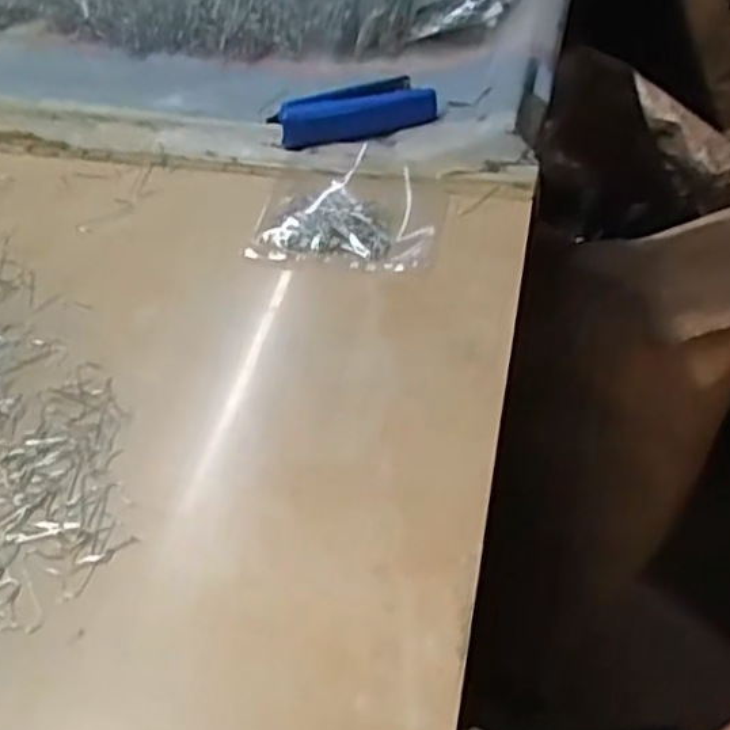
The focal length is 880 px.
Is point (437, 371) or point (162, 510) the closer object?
point (162, 510)

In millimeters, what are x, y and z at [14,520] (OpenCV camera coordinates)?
(-142, 63, 361)

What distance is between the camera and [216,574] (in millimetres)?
342

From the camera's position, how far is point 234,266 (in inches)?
18.58

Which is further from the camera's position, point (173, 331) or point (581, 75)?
point (581, 75)

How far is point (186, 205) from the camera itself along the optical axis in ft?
1.656

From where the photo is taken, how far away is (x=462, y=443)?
0.384m

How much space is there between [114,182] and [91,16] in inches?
7.54

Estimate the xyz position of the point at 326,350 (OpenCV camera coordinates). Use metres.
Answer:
(-0.018, -0.007, 0.421)

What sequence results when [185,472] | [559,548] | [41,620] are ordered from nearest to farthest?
[41,620] < [185,472] < [559,548]

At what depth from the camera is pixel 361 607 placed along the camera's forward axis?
12.95 inches

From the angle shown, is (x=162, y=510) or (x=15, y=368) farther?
(x=15, y=368)

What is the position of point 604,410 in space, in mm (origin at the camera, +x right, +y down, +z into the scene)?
(221, 42, 808)

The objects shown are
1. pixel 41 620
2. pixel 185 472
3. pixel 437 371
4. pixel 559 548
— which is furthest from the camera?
pixel 559 548

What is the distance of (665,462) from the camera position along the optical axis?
849 mm

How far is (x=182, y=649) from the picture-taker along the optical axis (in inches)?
12.65

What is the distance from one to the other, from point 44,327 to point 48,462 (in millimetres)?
85

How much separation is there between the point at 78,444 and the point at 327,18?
0.372 meters

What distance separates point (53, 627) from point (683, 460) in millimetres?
674

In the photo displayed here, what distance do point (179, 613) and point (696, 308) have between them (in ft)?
1.943

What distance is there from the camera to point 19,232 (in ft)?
1.604

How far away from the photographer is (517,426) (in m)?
0.797

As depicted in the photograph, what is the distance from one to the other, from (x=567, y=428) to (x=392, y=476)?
0.467 metres
